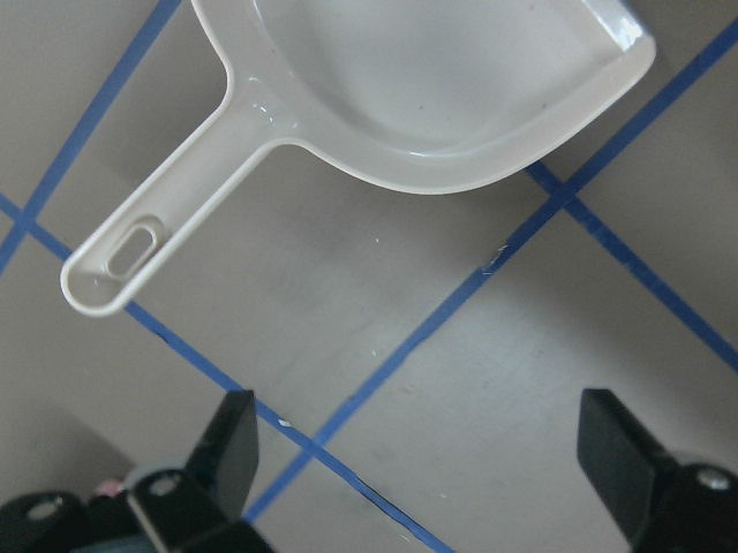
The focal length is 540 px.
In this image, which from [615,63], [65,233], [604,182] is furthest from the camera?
[65,233]

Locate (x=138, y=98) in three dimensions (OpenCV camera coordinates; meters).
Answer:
(-0.140, -0.103, 0.314)

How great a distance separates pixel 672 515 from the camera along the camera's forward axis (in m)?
0.092

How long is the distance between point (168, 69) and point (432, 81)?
15.1 cm

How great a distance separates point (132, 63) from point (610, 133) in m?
0.276

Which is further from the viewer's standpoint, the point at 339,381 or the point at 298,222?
the point at 339,381

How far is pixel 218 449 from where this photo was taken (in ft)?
0.367

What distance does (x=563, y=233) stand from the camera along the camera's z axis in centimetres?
32.4

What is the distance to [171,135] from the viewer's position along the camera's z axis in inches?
12.58

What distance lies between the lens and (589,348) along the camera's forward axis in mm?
345

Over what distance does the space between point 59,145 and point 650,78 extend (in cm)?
34.5

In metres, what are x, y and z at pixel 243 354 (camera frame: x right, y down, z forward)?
(-0.090, 0.053, 0.361)

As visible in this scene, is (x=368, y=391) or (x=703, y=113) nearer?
(x=703, y=113)

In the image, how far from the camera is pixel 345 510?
39.6cm

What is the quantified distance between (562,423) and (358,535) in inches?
6.78

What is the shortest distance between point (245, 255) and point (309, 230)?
0.147 ft

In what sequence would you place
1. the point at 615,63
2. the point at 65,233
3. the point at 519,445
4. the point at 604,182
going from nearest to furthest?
the point at 615,63, the point at 604,182, the point at 65,233, the point at 519,445

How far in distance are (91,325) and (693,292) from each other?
0.387m

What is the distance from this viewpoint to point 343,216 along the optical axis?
0.328 metres

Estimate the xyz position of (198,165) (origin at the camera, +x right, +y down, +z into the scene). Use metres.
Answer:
(-0.087, -0.053, 0.262)

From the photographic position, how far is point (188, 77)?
0.309 meters

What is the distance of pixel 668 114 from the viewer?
0.983 feet
